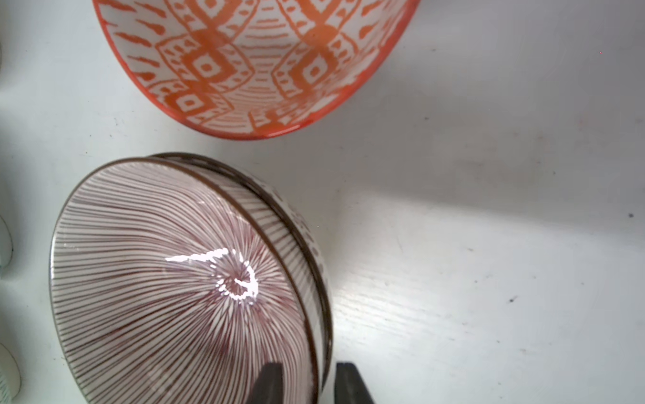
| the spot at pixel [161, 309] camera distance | 5.6 inches |
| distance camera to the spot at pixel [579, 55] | 4.9 inches |
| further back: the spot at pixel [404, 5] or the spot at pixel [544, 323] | the spot at pixel [544, 323] |
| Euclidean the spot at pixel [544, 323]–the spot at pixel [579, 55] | 4.0 inches |
